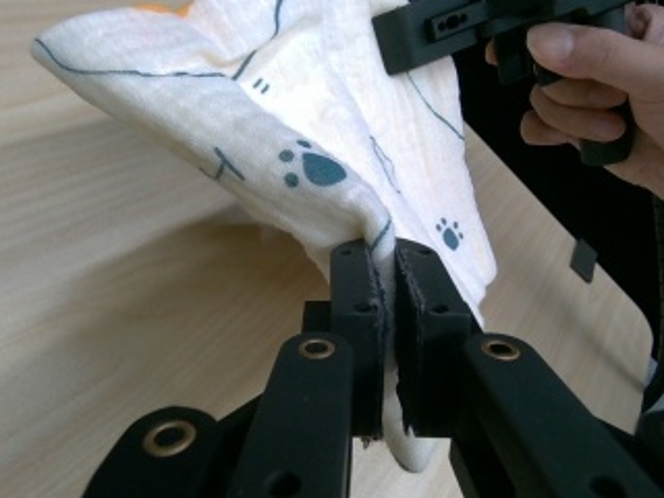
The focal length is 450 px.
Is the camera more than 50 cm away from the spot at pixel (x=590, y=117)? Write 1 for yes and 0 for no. 0
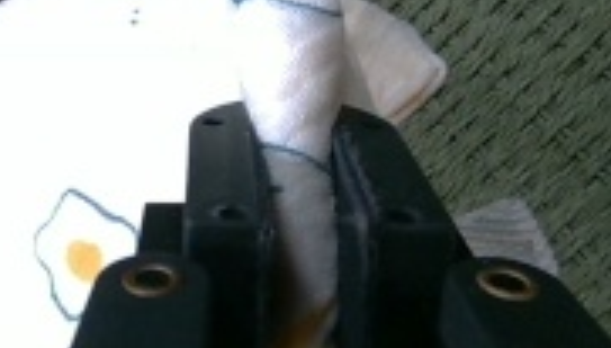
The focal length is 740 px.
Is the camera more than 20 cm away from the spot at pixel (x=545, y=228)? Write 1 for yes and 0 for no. 1
